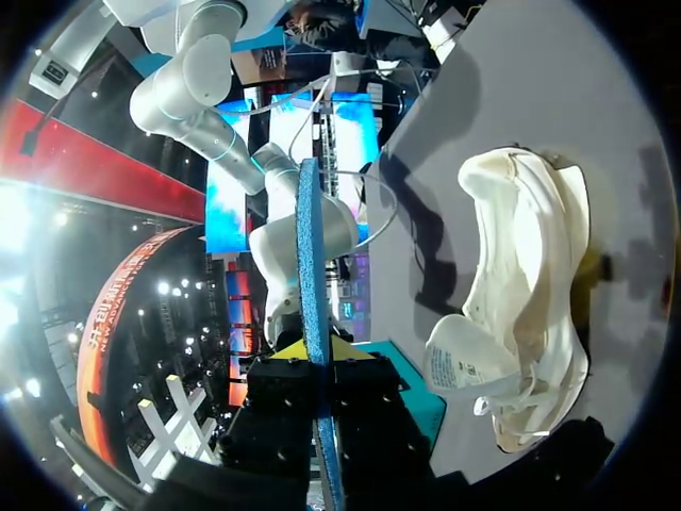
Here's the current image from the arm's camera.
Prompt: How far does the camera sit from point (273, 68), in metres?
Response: Roughly 3.604 metres

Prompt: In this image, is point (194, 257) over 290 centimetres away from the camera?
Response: Yes

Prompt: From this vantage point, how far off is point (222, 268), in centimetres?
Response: Roughly 612.4 centimetres

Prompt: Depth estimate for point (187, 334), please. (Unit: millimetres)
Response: Roughly 4826 millimetres

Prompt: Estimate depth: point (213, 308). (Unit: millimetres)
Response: Roughly 6073 millimetres

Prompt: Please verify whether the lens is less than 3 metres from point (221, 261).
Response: No

